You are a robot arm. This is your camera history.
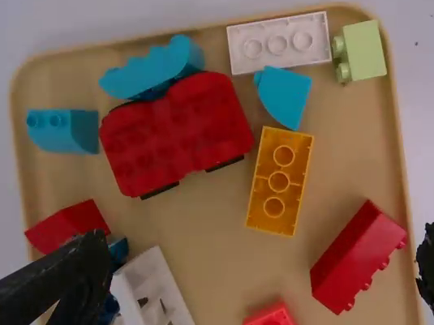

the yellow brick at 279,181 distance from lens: 19.9 cm.
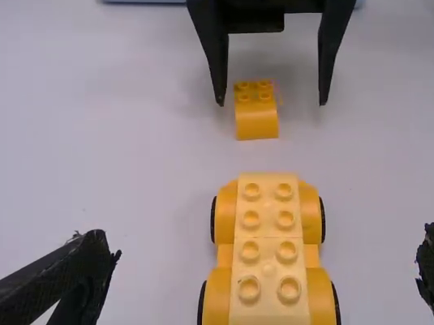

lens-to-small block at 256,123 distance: 23.9 cm.
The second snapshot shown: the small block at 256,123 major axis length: 4.8 cm.
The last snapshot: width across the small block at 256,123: 3.1 cm.
